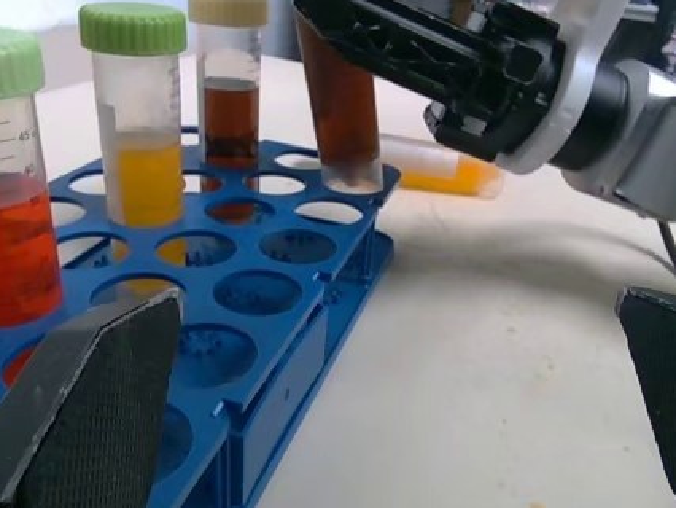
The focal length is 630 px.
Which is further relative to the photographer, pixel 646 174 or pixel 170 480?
pixel 646 174

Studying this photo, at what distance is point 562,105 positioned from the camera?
0.797 feet

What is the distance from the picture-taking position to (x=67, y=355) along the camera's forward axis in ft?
0.234

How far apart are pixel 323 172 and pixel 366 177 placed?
0.021 meters

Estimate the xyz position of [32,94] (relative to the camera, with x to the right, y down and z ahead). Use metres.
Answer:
(-0.077, -0.040, 0.157)

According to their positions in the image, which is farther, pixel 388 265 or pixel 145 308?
pixel 388 265

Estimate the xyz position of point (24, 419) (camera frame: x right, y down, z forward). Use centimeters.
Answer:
(-3.1, 1.7, 6.3)

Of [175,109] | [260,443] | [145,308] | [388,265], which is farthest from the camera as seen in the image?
[388,265]

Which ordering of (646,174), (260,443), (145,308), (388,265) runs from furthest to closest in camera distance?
(388,265) → (646,174) → (260,443) → (145,308)

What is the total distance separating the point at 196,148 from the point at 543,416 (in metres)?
0.200

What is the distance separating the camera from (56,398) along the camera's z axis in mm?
65

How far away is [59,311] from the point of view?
184mm

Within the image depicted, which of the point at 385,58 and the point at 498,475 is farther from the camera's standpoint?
the point at 385,58

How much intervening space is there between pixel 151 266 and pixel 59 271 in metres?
0.032

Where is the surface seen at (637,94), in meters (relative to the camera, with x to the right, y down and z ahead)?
(0.126, -0.068, 0.263)

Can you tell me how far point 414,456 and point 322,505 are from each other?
1.48 inches

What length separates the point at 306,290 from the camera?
207 mm

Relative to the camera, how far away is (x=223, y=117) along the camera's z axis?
0.286 meters

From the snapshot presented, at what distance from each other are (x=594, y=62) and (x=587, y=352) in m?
0.119

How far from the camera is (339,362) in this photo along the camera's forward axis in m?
0.247

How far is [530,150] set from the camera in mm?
256

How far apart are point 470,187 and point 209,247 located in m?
0.221

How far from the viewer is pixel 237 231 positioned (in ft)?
0.789
